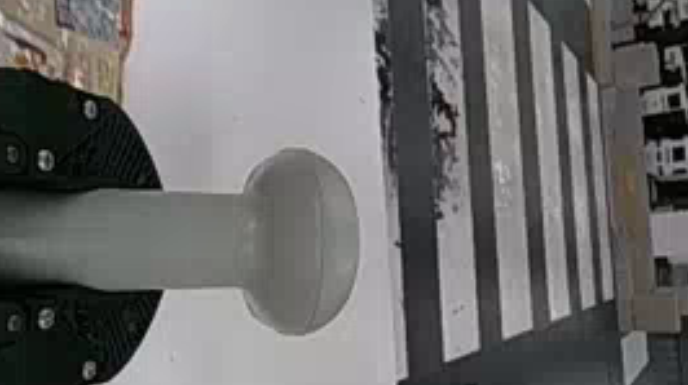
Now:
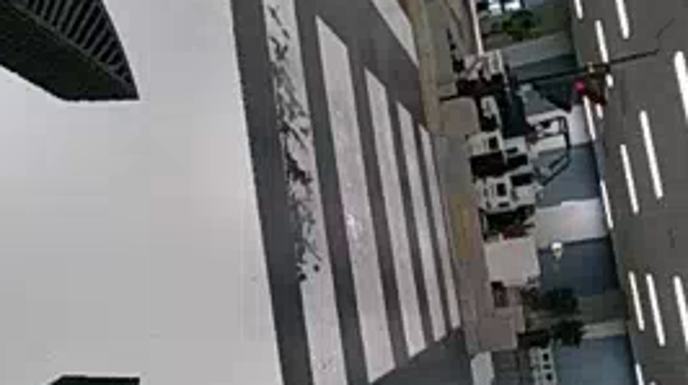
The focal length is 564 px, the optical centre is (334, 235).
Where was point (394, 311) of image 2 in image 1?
[538, 269]
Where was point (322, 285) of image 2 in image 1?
[459, 227]
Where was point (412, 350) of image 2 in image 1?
[554, 314]
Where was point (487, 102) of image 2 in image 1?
[672, 52]
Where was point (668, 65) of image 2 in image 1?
out of view
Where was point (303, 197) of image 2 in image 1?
[447, 132]
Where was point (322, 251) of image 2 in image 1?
[463, 192]
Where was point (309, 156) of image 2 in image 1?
[457, 89]
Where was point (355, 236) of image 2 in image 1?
[501, 181]
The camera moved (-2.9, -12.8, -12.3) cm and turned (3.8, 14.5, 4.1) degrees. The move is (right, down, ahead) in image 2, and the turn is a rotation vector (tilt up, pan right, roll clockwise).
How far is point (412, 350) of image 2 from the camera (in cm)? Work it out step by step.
Same point in image 1: (554, 314)
Lens distortion: small
Without the rotation = (554, 314) rotated by (-3.8, -14.5, -4.1) degrees = (409, 336)
Disparity in y = 336 − 350 = -14 px
Pixels from centre = 336 − 235 = 101 px
Depth = (focal length × move down − pixels from centre × move ahead) / disparity = (564 × (-12.8) − 101 × (-12.3)) / (-14) = (-7219.2 − (-1242.3)) / (-14) = -5976.9 / (-14) = 426.9 cm
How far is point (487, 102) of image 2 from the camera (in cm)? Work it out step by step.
Same point in image 1: (672, 52)
Lens distortion: small
Without the rotation = (672, 52) rotated by (-3.8, -14.5, -4.1) degrees = (486, 93)
Disparity in y = 93 − 102 = -9 px, too small to triangulate
Estimated depth ≈ 899.1 cm
